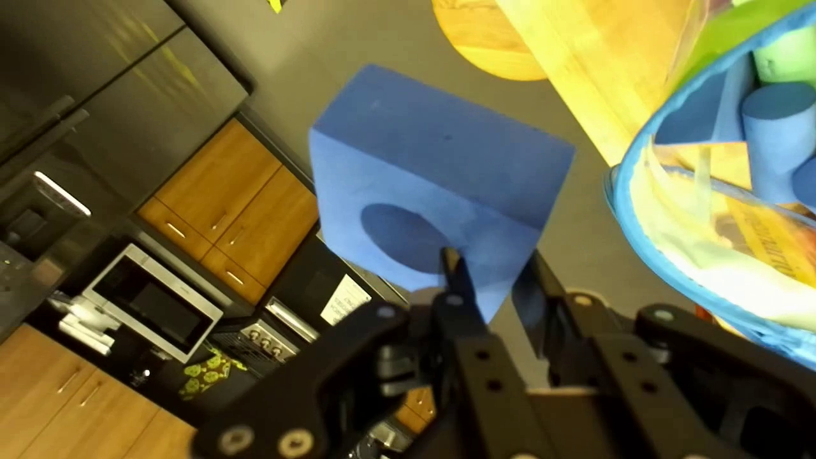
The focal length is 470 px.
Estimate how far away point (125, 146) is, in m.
1.959
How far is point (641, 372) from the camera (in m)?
0.091
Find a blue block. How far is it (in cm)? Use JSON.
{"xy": [440, 153], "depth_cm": 14.8}
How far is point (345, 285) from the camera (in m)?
2.629
